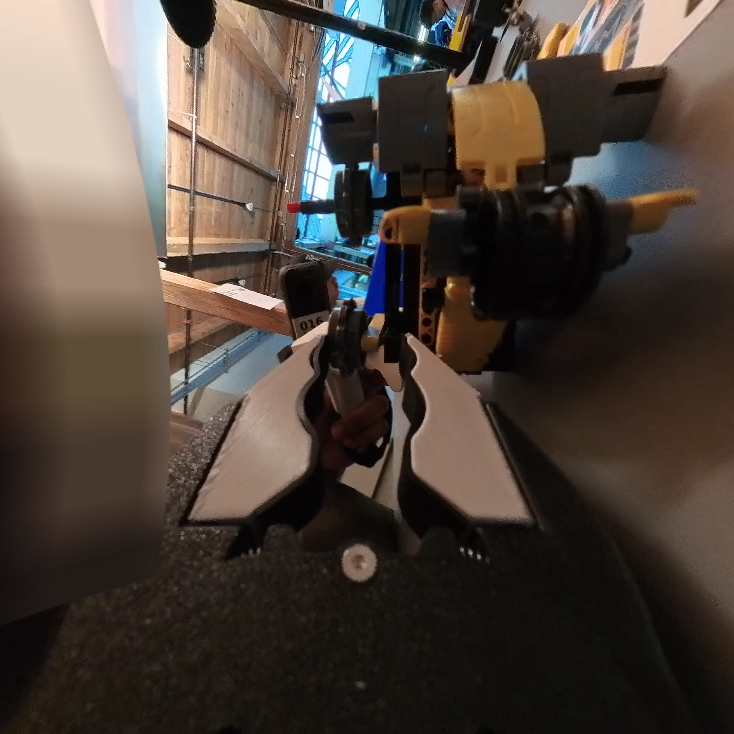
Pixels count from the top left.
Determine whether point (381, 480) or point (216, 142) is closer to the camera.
Point (381, 480)
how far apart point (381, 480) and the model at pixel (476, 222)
47.5 centimetres
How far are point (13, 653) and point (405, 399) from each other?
24.4 centimetres
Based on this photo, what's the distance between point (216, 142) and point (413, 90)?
485.4 centimetres
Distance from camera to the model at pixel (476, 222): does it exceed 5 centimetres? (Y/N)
Y
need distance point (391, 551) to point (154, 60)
278.6 centimetres
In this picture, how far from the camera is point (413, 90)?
10.5 centimetres
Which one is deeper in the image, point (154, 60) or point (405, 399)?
Point (154, 60)
